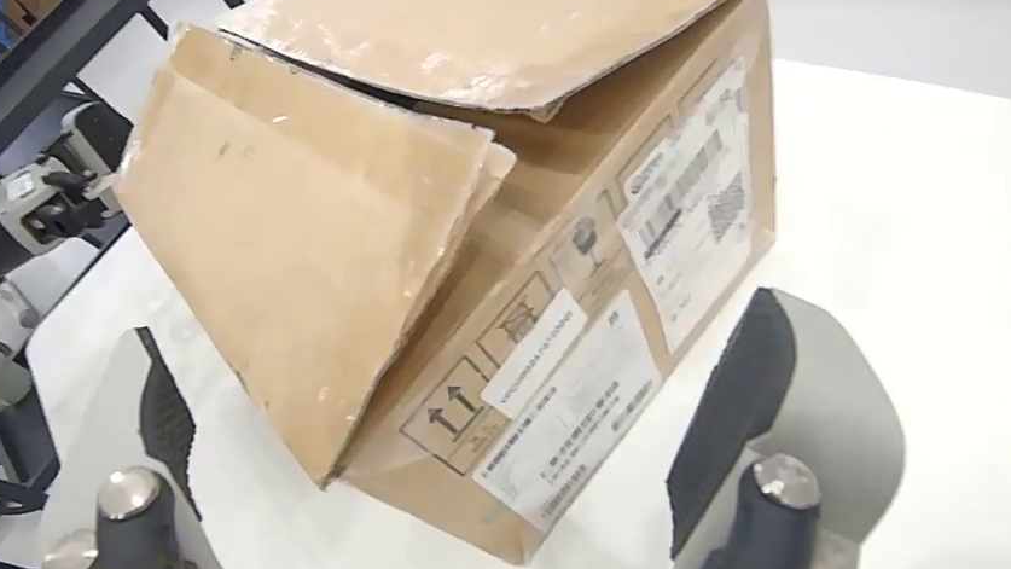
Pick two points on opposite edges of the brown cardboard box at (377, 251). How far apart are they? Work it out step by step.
Actual size ≈ 32.0 cm
Edge pixels: (143, 238), (743, 272)
Apparent size = √((743 − 143)² + (272 − 238)²) = 601 px
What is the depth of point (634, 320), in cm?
26.4
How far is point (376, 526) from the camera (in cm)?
35.0
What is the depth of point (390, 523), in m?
0.347
